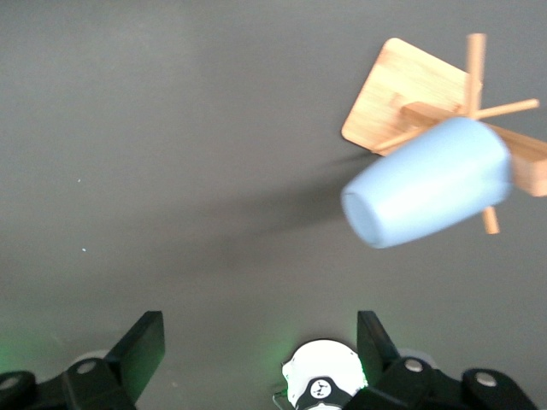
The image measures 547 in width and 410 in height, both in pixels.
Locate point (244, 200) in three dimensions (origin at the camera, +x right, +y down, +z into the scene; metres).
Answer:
(-0.055, -0.011, 0.597)

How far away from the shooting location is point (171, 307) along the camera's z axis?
0.702 metres

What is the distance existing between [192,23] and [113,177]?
0.301 m

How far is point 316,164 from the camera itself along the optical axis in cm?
56.1

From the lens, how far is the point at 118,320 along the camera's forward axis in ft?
2.389

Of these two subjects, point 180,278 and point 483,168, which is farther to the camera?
point 180,278

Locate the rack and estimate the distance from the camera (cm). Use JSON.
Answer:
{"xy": [406, 85], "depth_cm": 49.4}

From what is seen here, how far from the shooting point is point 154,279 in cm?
67.9

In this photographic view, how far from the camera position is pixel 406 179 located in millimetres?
226

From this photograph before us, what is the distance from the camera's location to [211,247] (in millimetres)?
639

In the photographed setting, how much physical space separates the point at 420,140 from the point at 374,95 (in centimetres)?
28.5

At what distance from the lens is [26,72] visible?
54.4 cm

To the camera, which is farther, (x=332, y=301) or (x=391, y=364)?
(x=332, y=301)

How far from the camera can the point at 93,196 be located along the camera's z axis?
619mm

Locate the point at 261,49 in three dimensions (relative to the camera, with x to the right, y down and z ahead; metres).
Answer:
(-0.021, -0.239, 0.502)

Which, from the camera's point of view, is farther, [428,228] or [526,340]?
[526,340]

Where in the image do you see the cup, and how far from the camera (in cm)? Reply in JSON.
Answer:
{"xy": [427, 184], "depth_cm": 22.4}

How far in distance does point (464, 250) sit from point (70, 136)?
2.416 feet

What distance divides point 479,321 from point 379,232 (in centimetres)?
57.9
